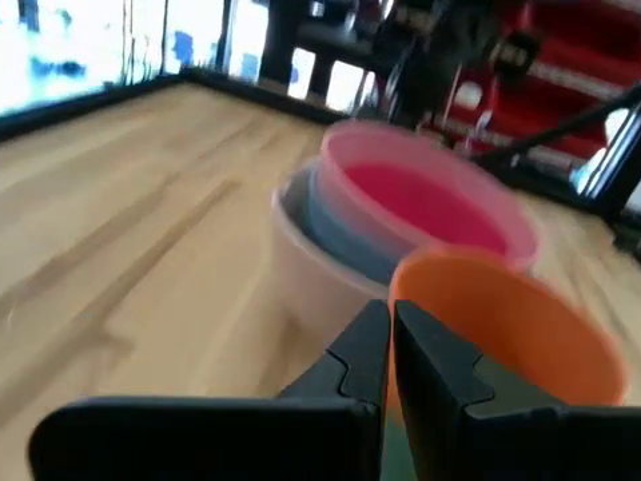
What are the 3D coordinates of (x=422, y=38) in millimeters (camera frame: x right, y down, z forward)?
(133, -262, 552)

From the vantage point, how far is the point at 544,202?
69.5 cm

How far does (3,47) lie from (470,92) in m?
3.197

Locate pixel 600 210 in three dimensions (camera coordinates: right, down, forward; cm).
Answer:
(47.6, -5.1, 70.2)

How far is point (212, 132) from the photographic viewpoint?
573 mm

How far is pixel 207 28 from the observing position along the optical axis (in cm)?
329.0

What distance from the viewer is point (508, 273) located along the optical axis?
16.5 centimetres

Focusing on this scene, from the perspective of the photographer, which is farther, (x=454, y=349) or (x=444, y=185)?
(x=444, y=185)

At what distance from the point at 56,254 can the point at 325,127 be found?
0.491m

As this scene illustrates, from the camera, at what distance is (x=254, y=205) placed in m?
0.437

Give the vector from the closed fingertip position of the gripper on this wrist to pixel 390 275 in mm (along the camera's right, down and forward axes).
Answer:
(18, -2, 108)

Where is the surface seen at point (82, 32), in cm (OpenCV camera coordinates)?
(-179.8, -157.2, 338.3)

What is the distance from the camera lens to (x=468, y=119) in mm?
2056

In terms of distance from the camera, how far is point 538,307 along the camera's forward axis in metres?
0.161

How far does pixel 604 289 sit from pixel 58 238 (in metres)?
0.548

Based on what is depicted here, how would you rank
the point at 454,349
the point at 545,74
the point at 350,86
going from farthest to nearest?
1. the point at 545,74
2. the point at 350,86
3. the point at 454,349

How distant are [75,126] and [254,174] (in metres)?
0.198

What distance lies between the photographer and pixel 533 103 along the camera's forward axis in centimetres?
205.6

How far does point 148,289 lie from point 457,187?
23.4 cm

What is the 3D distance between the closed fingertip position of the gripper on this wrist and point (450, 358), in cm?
3.8

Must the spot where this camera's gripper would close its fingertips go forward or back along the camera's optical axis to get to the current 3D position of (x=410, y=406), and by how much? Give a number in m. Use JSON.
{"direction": "back", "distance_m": 0.025}

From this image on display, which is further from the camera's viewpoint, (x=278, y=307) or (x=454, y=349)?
(x=278, y=307)

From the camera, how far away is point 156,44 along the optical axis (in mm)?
3354

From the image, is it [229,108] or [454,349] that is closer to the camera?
[454,349]

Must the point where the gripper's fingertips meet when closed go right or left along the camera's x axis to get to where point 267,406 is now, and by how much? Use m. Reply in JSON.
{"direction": "left", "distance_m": 0.021}

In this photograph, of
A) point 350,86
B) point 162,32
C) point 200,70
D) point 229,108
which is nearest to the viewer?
point 229,108

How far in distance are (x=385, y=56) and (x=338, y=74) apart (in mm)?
131
